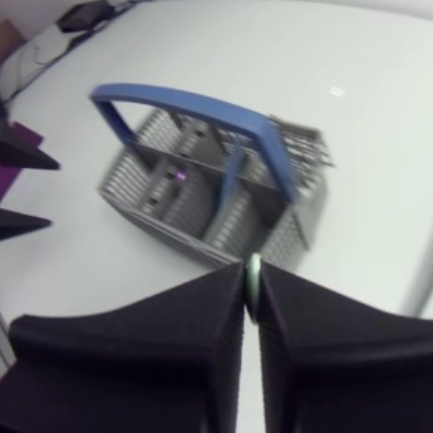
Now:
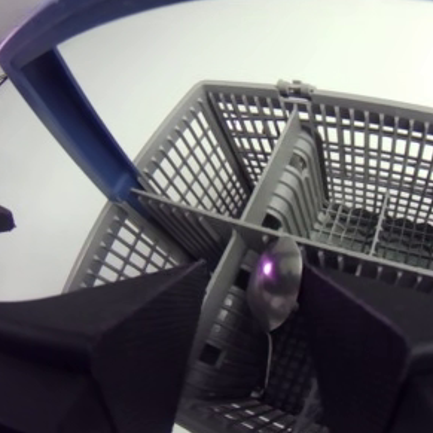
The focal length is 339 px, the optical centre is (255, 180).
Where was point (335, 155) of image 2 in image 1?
[221, 131]
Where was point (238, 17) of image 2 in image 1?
[216, 37]
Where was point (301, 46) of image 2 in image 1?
[248, 64]
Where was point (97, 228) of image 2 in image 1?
[113, 159]
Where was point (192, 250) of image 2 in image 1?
[153, 166]
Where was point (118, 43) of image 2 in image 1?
[136, 50]
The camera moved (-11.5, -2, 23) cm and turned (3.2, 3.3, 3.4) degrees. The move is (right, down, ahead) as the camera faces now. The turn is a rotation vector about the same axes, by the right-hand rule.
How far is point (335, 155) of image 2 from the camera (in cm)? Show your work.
Same point in image 1: (221, 131)
Lens distortion: small
Corrected for the turn = (221, 131) rotated by (-3.2, -3.3, -3.4) degrees = (199, 153)
Disparity in x = 199 - 335 = -136 px
Pixels from centre = 199 - 255 = -56 px
Depth = (focal length * move right - pixels from centre * move ahead) / disparity = (339 * (-11.5) - (-56) * 23) / (-136) = (-3898.5 - (-1288)) / (-136) = -2610.5 / (-136) = 19.2 cm
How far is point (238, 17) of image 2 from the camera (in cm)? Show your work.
Same point in image 1: (216, 37)
Lens distortion: too large to triangulate
Depth: about 46.2 cm
